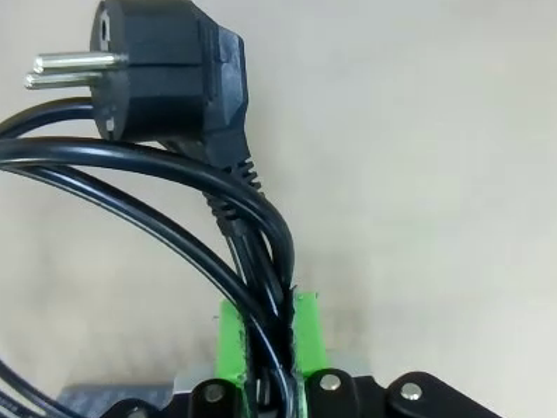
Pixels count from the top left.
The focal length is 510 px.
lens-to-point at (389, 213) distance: 10.5 in
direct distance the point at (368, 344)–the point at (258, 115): 6.0 in
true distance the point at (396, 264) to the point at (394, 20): 5.1 in
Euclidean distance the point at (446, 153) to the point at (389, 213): 1.7 in
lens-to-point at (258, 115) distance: 9.8 in
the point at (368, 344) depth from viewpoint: 11.7 in
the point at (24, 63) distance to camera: 9.4 in
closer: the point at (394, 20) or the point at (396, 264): the point at (394, 20)
